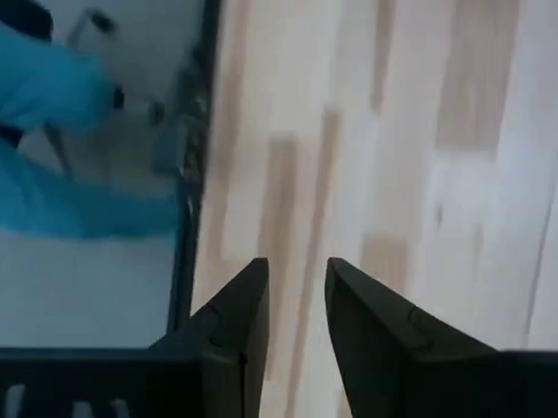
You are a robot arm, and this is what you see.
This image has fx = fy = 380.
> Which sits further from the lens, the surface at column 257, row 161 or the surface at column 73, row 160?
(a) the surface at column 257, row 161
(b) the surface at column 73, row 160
b
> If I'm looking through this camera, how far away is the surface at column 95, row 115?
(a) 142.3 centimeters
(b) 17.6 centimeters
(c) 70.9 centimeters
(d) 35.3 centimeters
c
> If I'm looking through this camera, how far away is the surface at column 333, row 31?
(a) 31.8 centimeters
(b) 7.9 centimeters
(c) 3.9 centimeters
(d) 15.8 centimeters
a
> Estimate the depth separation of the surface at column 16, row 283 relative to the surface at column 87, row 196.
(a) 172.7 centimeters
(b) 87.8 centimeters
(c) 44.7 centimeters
c
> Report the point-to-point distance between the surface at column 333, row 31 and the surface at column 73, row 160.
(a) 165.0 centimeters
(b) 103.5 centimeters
b
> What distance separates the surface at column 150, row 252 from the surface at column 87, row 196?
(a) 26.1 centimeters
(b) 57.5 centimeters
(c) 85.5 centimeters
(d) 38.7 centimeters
d
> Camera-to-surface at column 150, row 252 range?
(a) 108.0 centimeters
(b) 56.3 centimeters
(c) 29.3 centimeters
a
